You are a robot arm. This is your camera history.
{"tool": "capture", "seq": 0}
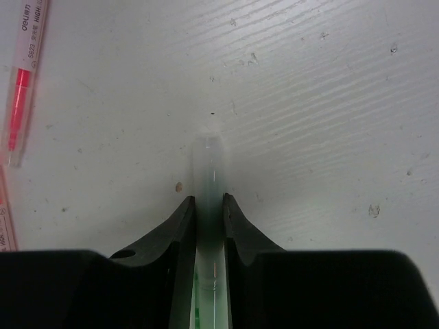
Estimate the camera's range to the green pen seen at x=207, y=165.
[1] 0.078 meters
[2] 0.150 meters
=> [2] 0.150 meters
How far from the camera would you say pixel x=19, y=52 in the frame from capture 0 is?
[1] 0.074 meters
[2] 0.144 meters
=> [2] 0.144 meters
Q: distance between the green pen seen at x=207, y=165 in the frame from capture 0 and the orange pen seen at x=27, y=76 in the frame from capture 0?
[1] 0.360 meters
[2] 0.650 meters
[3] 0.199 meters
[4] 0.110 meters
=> [4] 0.110 meters
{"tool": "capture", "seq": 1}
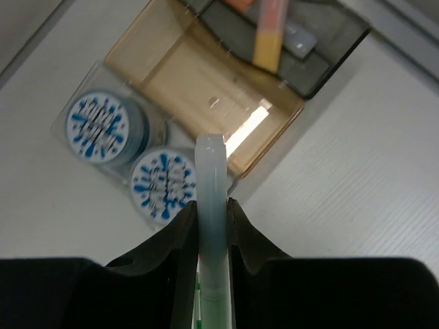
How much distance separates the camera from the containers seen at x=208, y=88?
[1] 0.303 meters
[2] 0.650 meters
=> [1] 0.303 meters
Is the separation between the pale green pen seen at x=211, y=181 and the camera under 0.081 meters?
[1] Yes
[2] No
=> [2] No
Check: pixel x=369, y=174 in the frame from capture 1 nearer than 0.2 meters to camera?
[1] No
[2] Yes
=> [1] No
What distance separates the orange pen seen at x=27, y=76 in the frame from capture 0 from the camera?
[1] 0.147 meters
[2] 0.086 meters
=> [1] 0.147 meters
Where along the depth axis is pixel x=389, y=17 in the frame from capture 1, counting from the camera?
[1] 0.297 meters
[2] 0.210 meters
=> [1] 0.297 meters
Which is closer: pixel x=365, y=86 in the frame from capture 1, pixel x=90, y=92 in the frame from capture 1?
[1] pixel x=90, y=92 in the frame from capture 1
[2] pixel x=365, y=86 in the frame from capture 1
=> [1] pixel x=90, y=92 in the frame from capture 1
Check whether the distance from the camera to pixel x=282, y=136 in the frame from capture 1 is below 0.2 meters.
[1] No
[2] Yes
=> [1] No
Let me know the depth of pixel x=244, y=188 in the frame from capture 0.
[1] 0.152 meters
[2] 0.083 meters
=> [1] 0.152 meters
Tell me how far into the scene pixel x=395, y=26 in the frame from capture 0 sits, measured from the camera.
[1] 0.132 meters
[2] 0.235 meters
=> [1] 0.132 meters
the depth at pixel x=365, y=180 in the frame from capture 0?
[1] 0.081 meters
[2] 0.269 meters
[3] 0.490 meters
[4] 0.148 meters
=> [4] 0.148 meters
